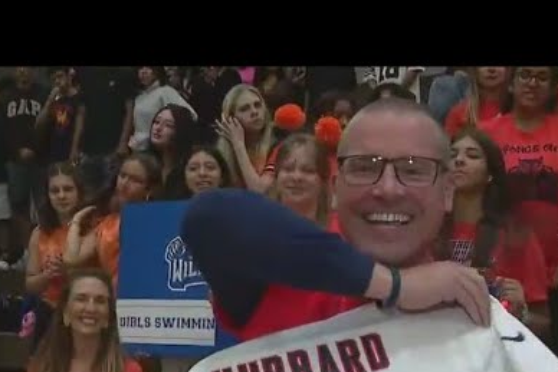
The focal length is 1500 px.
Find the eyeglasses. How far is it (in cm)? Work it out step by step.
Position in the image: (400, 164)
Edge pixels: (340, 168), (443, 168)
Apparent size = 443 - 340 = 103 px
Physical size ≈ 13.9 cm
Depth = focal length * physical size / apparent size = 1500 * 13.9 / 103 = 202.4 cm
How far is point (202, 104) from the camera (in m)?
2.338
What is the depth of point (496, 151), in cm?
222.3
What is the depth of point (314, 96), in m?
2.264
